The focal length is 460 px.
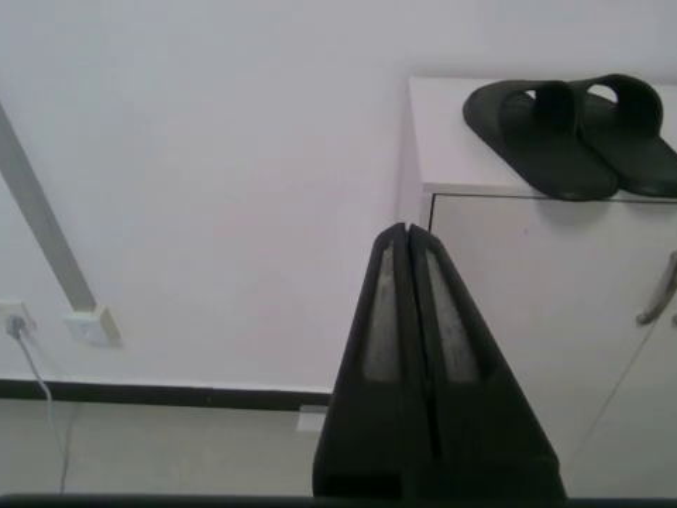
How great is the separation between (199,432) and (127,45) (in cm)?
54.2

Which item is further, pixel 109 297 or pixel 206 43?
pixel 109 297

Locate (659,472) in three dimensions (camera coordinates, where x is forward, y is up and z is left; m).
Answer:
(0.468, -0.238, -0.350)

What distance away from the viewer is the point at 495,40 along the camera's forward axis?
40.3 cm

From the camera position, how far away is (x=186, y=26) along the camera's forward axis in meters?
0.412

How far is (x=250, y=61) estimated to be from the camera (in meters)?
0.425

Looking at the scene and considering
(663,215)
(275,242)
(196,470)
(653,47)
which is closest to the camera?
(663,215)

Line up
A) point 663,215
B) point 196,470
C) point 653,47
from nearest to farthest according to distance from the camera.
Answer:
point 663,215 → point 653,47 → point 196,470

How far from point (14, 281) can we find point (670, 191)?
0.701m

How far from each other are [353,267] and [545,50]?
0.303 meters

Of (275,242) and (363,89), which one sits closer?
(363,89)

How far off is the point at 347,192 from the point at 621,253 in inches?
11.10

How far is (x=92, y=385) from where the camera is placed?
0.716 metres

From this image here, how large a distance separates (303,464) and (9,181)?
0.519m

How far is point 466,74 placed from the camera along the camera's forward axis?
42.1 cm

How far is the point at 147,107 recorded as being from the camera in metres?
0.457

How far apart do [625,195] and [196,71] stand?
373 millimetres

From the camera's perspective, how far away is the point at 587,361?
0.352m

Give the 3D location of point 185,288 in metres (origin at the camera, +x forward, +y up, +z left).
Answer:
(0.591, -0.044, 0.194)

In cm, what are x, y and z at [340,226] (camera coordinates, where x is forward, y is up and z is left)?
(52.1, 3.1, -0.2)

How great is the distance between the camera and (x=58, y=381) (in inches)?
28.27

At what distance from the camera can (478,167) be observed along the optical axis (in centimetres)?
26.8

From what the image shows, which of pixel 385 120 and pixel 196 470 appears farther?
pixel 196 470
